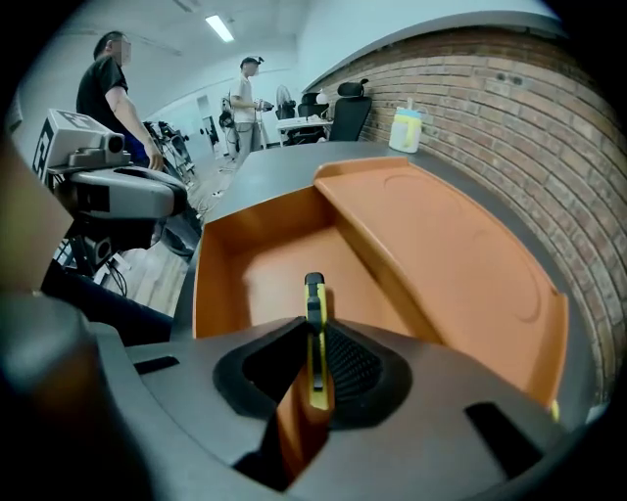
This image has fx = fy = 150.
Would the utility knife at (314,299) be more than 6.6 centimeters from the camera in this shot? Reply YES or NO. YES.
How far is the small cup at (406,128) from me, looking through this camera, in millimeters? 390 millimeters.
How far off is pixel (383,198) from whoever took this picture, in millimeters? 116 millimeters.
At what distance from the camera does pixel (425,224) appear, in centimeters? 9.3 centimeters.
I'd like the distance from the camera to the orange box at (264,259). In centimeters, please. 15.8 centimeters.
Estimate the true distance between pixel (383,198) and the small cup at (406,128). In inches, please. 21.3 inches.
